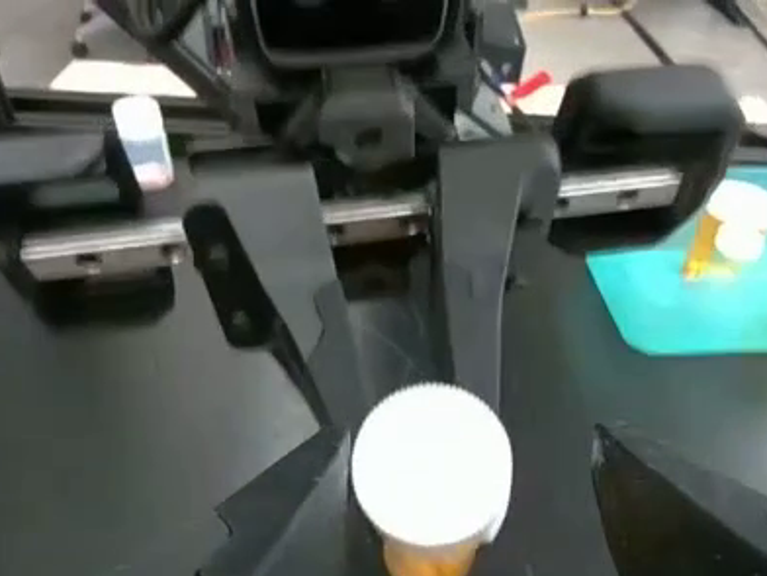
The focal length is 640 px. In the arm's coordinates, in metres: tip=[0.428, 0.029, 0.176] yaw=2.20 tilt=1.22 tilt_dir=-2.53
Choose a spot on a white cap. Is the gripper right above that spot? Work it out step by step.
White cap: at (431, 461)
Going straight down, the gripper lands at: (486, 456)
Error right in the picture ≈ -0.010 m
Error up in the picture ≈ -0.005 m
Picture right, in the arm's axes = (cos(yaw), sin(yaw)) = (cos(2.20), sin(2.20)) = (-0.589, 0.808)
Picture up, in the arm's axes = (-sin(yaw), cos(yaw)) = (-0.808, -0.589)
Move = error right * picture right + error up * picture up = -0.010 * (-0.589, 0.808) + (-0.005) * (-0.808, -0.589) = (0.010, -0.005) m
Goal = tip + move = (0.428, 0.029) + (0.010, -0.005) = (0.438, 0.024) m
Distance to move = sqrt(0.010^2 + (-0.005)^2) = 0.011 m
Lined up (within 0.02 m)? 0.011 < 0.02, so yes
